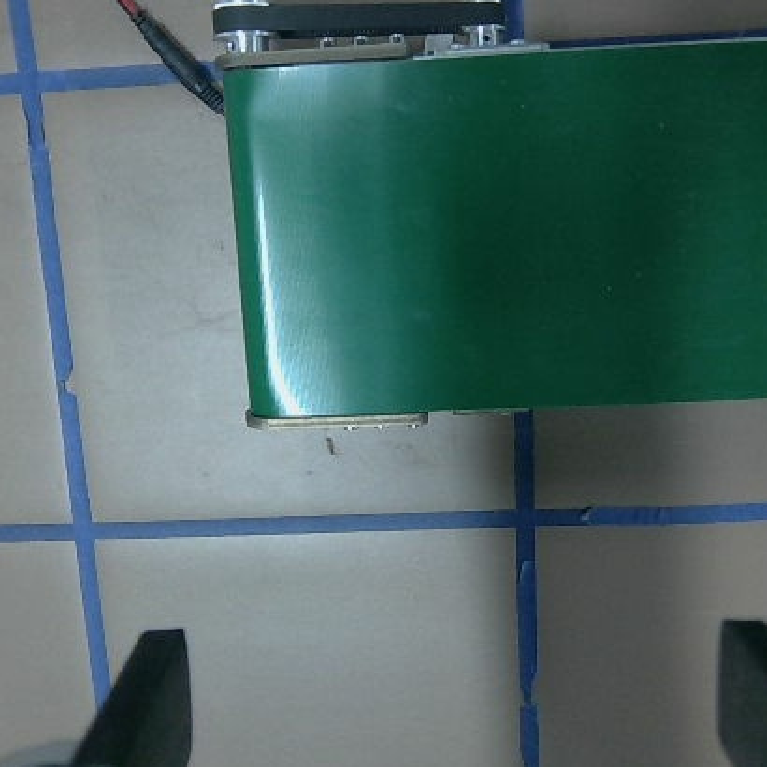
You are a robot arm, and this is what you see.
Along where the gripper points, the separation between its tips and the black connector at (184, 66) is 0.278 m.
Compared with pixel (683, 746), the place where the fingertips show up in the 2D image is higher.
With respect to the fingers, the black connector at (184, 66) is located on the left.
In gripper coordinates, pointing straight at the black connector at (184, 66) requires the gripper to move up.
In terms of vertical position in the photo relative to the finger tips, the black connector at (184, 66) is further up.
